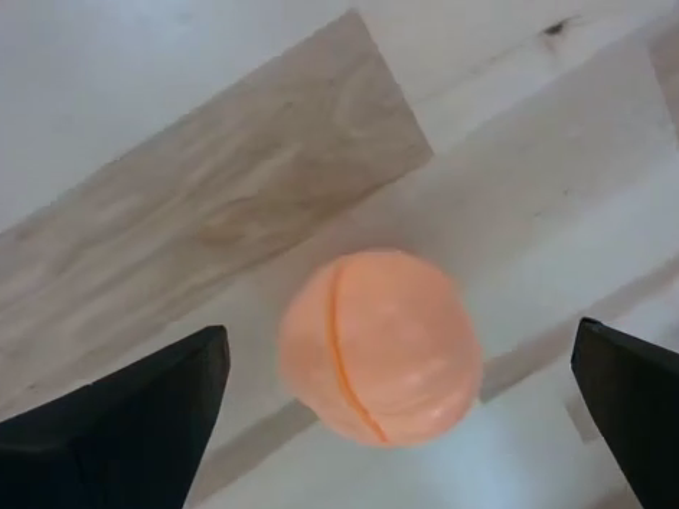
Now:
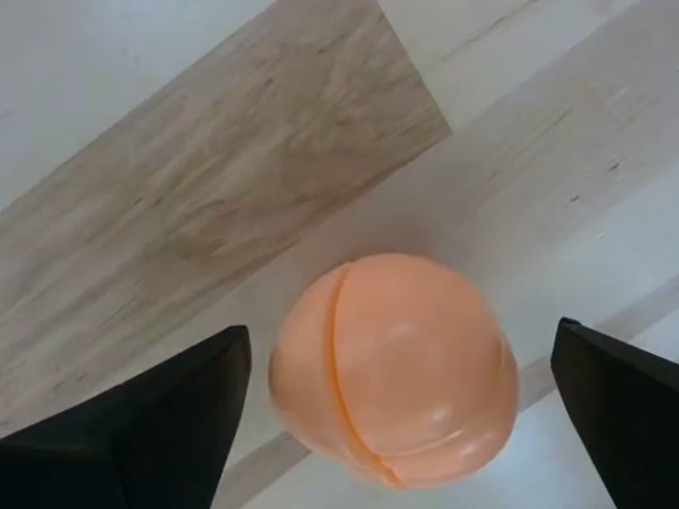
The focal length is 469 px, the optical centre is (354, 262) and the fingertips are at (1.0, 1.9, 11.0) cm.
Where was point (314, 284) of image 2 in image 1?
[318, 274]
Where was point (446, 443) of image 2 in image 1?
[419, 403]
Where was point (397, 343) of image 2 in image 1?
[385, 321]
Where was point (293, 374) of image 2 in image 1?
[302, 343]
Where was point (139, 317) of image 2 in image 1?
[164, 296]
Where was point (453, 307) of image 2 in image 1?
[430, 296]
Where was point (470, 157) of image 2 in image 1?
[449, 176]
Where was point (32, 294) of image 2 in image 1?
[73, 271]
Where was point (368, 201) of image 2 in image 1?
[365, 207]
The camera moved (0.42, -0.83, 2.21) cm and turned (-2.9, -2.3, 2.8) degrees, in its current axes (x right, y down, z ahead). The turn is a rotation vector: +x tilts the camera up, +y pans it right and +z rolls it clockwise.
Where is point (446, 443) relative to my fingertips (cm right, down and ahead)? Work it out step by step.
Same point in image 1: (419, 403)
Lens distortion: small
Without the rotation = (419, 403) rotated by (2.9, 2.3, -2.8) degrees = (443, 375)
Shift in y = 375 − 443 = -68 px
Pixels from centre = 375 − 262 = 113 px
Depth = (focal length × move down − pixels from centre × move ahead) ÷ shift = (469 × (-0.83) − 113 × 2.21) ÷ (-68) = (-389.27 − 249.73) ÷ (-68) = -639 ÷ (-68) = 9.4 cm
Right of the camera = (x − centre x) × depth ÷ focal length = (446 − 354) × 9.4 ÷ 469 = 1.8 cm
Down from the camera = (y − centre y) × depth ÷ focal length = (443 − 262) × 9.4 ÷ 469 = 3.6 cm
Offset = (right, down, depth) − fingertips = (1.8, 3.6, 9.4) − (1.0, 1.9, 11.0) = (0.8, 1.7, -1.6) cm
Would the fingertips close on that exact spot? maybe
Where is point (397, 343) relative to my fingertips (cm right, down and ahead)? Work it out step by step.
Same point in image 1: (385, 321)
Lens distortion: small
Without the rotation = (385, 321) rotated by (2.9, 2.3, -2.8) degrees = (406, 295)
Shift in y = 295 − 343 = -48 px
Pixels from centre = 295 − 262 = 33 px
Depth = (focal length × move down − pixels from centre × move ahead) ÷ shift = (469 × (-0.83) − 33 × 2.21) ÷ (-48) = (-389.27 − 72.93) ÷ (-48) = -462.2 ÷ (-48) = 9.6 cm
Right of the camera = (x − centre x) × depth ÷ focal length = (397 − 354) × 9.6 ÷ 469 = 0.9 cm
Down from the camera = (y − centre y) × depth ÷ focal length = (343 − 262) × 9.6 ÷ 469 = 1.7 cm
Offset = (right, down, depth) − fingertips = (0.9, 1.7, 9.6) − (1.0, 1.9, 11.0) = (-0.1, -0.2, -1.4) cm
Would the fingertips close on that exact spot? yes
